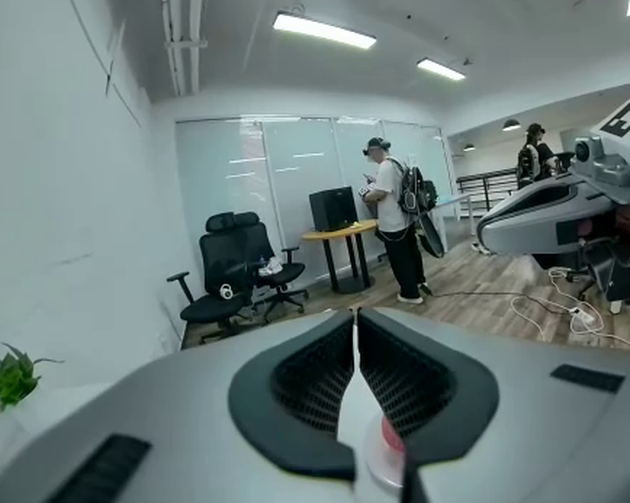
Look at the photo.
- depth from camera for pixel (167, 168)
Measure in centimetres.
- Around 212.8 cm.
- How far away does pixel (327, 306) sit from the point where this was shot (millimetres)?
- The camera is 2407 mm from pixel (327, 306).
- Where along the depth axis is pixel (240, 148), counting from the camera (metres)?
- Depth: 2.511 m.
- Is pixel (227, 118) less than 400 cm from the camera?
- Yes.
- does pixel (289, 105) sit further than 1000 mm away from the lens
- Yes.
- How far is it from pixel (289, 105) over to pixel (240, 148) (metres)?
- About 0.970 m, straight-line.
